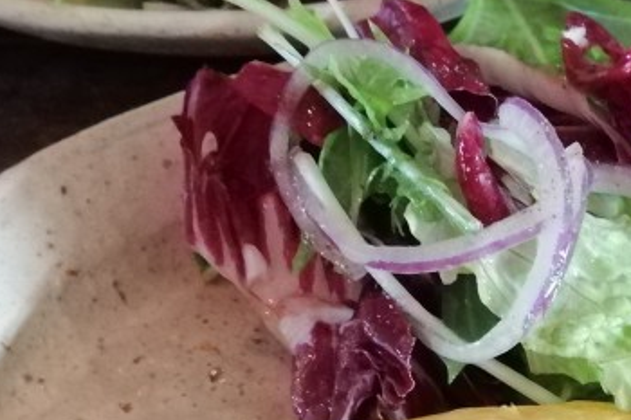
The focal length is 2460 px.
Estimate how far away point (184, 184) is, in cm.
49.7
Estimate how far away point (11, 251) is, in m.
0.49
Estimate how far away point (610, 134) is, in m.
0.48
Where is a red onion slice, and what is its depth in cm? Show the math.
Location: (547, 249)
Edges: (462, 361), (563, 146)
Size in the image = √((563 − 462)² + (361 − 146)²) = 238 px
Actual size ≈ 4.5 cm
Distance = focal length × actual size ÷ size in the image = 2460 × 4.5 ÷ 238 = 46.5 cm
